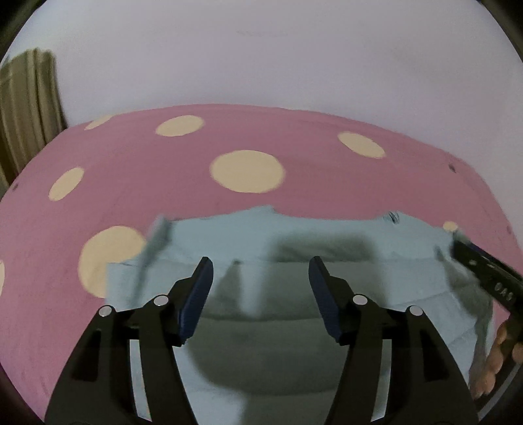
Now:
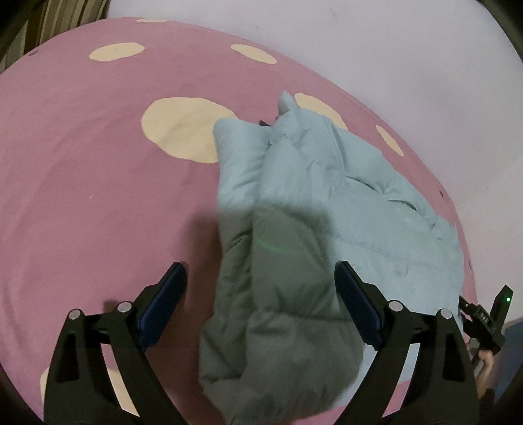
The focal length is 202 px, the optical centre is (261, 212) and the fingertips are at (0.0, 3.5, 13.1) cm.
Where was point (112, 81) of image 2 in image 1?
[62, 225]
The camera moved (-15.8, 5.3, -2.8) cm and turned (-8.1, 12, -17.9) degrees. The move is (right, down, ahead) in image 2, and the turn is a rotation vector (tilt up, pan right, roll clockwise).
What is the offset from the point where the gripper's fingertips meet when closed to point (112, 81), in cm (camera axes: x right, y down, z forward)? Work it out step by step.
Match in image 1: (62, 225)
Lens distortion: too large to triangulate
Depth ≈ 15.5 cm
Right of the camera ≈ -18.2 cm
Down from the camera ≈ -16.0 cm
From the fingertips = (right, down, depth) - fingertips = (-18.2, -16.0, 15.5) - (0.0, 3.5, 13.1) = (-18.2, -19.5, 2.4) cm
If I closed now, would that point be between the fingertips? no
